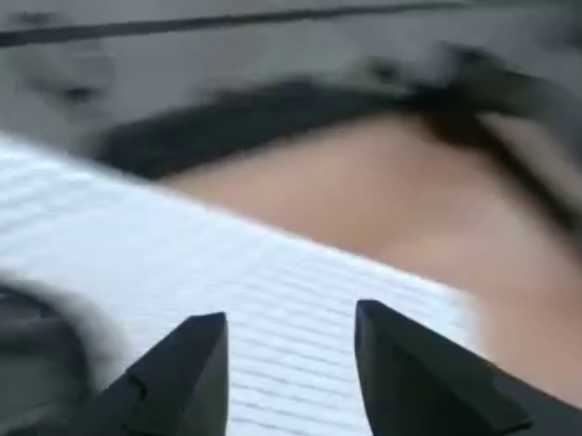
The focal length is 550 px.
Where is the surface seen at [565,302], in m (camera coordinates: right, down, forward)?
(0.321, 0.100, 0.678)

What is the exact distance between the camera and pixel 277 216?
0.534 m

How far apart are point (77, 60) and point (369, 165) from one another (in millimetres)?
1399

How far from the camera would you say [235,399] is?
0.247 meters

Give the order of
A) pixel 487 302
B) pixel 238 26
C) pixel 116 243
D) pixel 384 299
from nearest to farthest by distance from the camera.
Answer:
pixel 116 243
pixel 384 299
pixel 487 302
pixel 238 26

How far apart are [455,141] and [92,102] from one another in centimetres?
123.1

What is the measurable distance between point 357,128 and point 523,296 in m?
0.273

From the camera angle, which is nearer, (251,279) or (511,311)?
(251,279)

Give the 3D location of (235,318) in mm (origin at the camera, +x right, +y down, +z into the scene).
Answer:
(-28, 50, 272)

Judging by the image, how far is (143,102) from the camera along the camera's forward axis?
1744 mm

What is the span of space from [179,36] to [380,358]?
6.954 ft

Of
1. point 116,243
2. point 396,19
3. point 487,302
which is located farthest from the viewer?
point 396,19

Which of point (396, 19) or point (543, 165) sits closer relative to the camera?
point (543, 165)

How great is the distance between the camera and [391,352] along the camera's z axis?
0.283 ft

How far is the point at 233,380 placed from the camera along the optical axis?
25.2 cm

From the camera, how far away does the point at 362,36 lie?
2.707 meters

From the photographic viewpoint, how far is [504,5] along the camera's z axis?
3.802 meters

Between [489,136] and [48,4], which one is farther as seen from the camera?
[48,4]

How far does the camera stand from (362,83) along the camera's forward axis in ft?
2.456

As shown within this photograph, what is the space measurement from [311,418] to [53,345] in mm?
125

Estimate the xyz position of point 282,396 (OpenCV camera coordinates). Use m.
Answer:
(-0.005, 0.084, 0.260)

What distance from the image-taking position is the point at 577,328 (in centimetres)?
66.0

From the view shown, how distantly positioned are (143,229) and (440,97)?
0.544m
